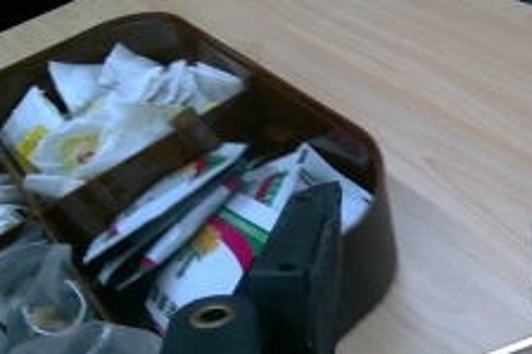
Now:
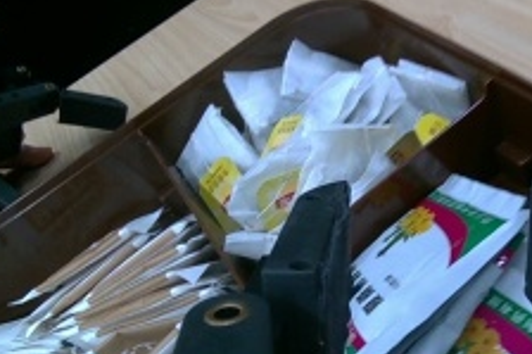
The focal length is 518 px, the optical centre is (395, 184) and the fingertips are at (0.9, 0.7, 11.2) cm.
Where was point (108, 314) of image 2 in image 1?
out of view
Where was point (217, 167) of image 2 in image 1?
[32, 134]
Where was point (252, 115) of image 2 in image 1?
[71, 96]
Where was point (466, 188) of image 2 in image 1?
[225, 148]
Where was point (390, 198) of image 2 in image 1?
[173, 157]
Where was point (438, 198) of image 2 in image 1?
[206, 156]
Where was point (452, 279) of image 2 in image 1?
[187, 192]
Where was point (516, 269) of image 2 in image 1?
[243, 193]
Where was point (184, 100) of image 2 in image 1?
[8, 82]
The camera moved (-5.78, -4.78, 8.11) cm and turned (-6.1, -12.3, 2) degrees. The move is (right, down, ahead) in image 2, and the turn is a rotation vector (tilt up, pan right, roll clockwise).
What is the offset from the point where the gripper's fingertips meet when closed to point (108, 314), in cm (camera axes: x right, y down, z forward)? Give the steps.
In image 1: out of view, so can't triangulate
Depth ≈ 20.5 cm
Right of the camera ≈ -11.5 cm
Down from the camera ≈ 5.2 cm
From the fingertips = (right, down, depth) - fingertips = (-11.5, 5.2, 20.5) - (0.9, 0.7, 11.2) = (-12.4, 4.5, 9.3) cm
Between the fingers? no
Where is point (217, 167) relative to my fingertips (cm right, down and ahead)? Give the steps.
In image 1: (32, 134)
Lens distortion: small
Without the rotation = (32, 134) rotated by (6.1, 12.3, -2) degrees = (172, 96)
Shift in y = 96 - 167 = -71 px
Pixels from centre = 96 - 184 = -88 px
Depth = (focal length × move down - pixels from centre × move ahead) / shift = (518 × (-4.78) - (-88) × 8.11) / (-71) = (-2476.04 - (-713.68)) / (-71) = -1762.36 / (-71) = 24.8 cm
Right of the camera = (x - centre x) × depth / focal length = (217 - 395) × 24.8 / 518 = -8.5 cm
Down from the camera = (y - centre y) × depth / focal length = (167 - 184) × 24.8 / 518 = -0.8 cm
From the fingertips = (right, down, depth) - fingertips = (-8.5, -0.8, 24.8) - (0.9, 0.7, 11.2) = (-9.4, -1.5, 13.6) cm
Between the fingers? no
